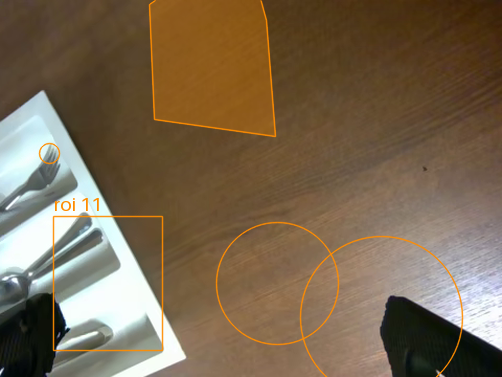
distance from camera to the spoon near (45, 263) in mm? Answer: Depth: 415 mm.
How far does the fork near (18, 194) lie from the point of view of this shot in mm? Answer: Approximately 415 mm.
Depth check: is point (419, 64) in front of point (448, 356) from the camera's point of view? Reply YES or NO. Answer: NO
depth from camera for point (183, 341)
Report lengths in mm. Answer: About 408 mm from the camera.
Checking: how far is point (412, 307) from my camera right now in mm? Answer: 87 mm from the camera.
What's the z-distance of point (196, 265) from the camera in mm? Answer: Maybe 402 mm.
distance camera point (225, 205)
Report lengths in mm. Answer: 395 mm or so.
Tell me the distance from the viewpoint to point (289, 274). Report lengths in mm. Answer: Maybe 391 mm.
